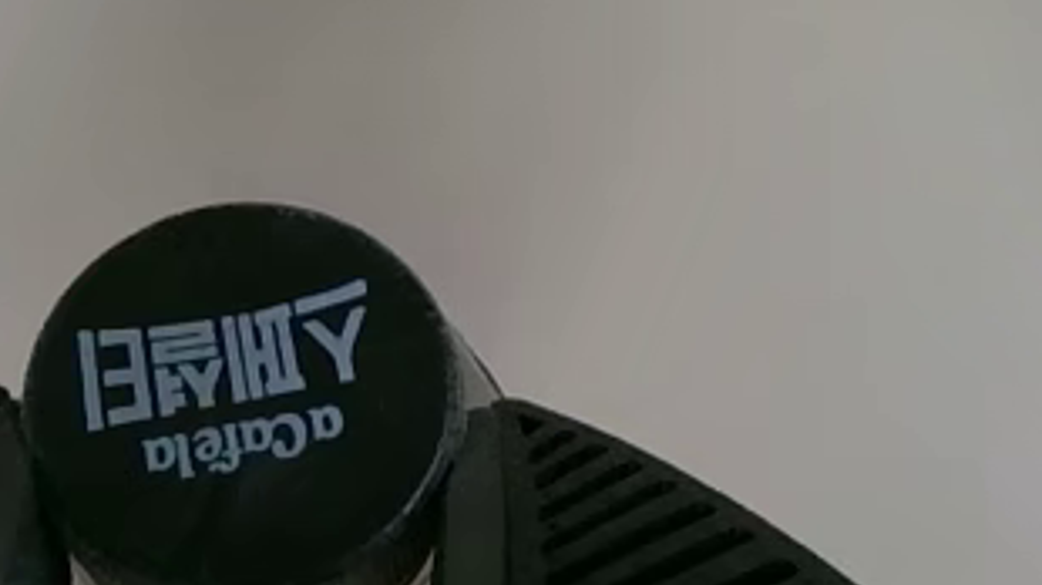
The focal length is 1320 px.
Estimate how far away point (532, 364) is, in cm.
32.4
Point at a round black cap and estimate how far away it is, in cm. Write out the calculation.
Pixel: (247, 415)
Endpoints: (28, 428), (458, 428)
Size in pixels = 458 - 28 = 430 px
Physical size ≈ 3.8 cm
Depth = focal length × physical size / size in pixels = 1320 × 3.8 / 430 = 11.7 cm
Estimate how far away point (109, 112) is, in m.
0.366
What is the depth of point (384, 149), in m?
0.356
